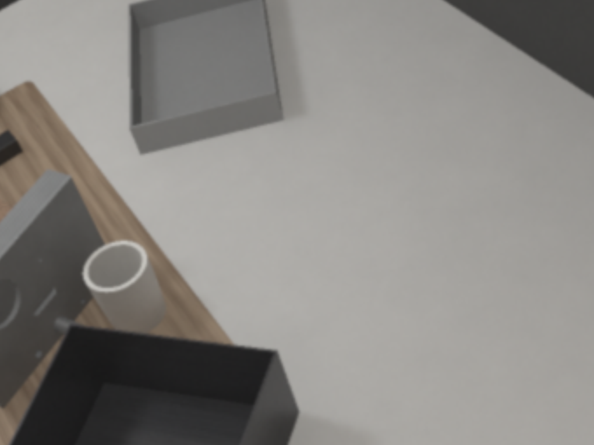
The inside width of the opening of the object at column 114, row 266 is 5 centimeters.
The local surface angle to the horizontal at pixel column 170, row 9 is 90°.
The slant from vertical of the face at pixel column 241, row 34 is 90°.
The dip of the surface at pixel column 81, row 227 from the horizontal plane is 90°.
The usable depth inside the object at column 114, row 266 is 6 centimeters.
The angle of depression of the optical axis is 45°.
